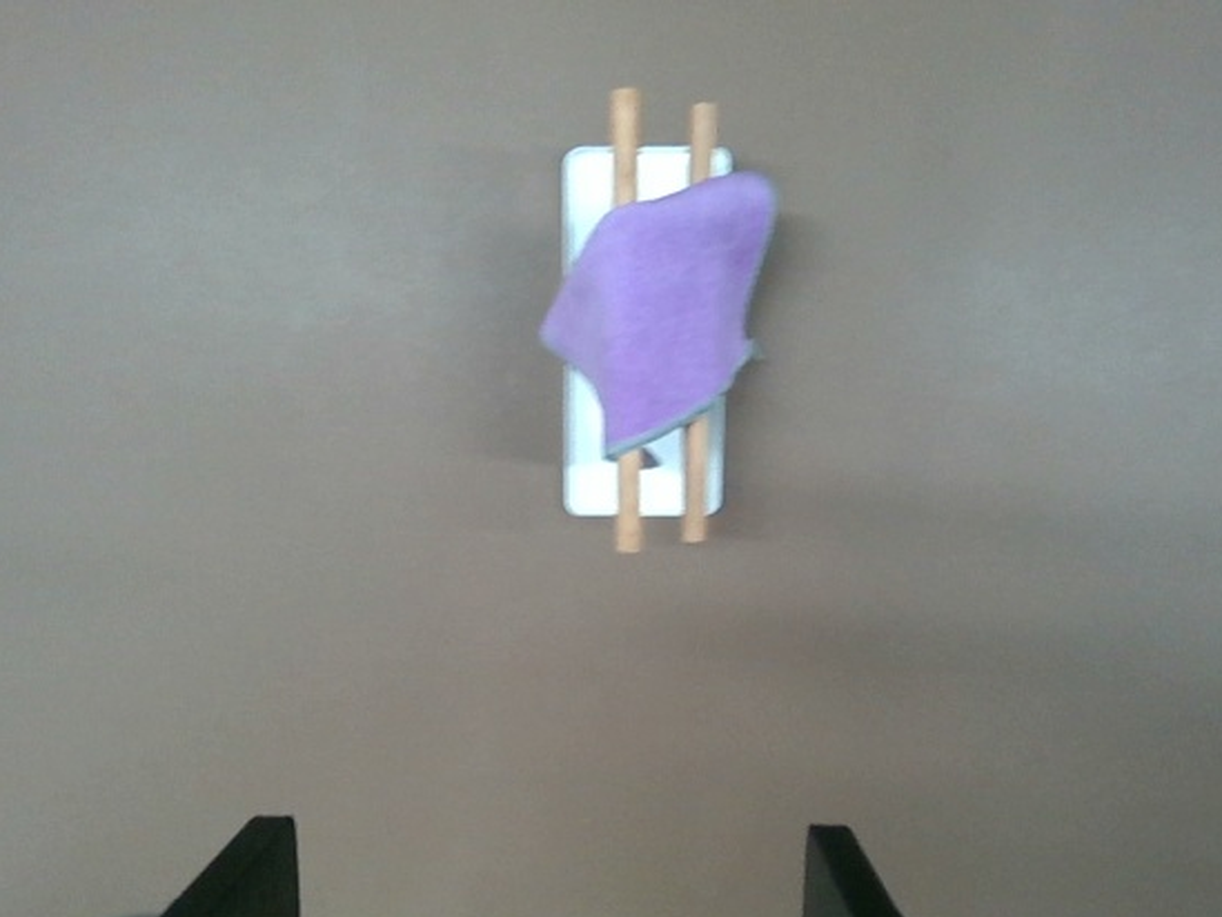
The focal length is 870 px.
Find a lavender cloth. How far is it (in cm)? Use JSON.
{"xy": [653, 301], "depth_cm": 45.1}
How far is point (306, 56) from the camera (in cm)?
54.3
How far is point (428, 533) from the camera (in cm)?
60.3
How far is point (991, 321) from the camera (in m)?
0.57
